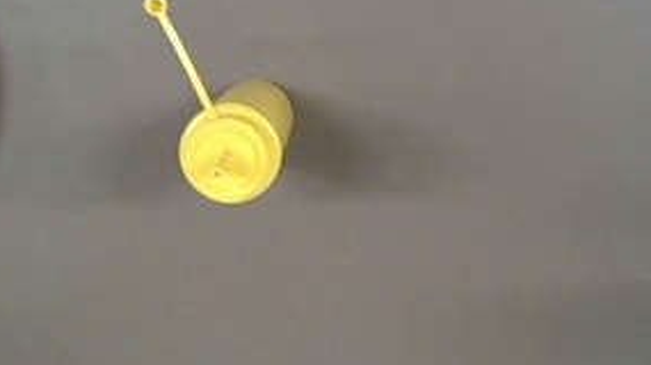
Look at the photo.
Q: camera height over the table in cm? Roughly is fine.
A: 55
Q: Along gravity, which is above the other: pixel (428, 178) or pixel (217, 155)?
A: pixel (217, 155)
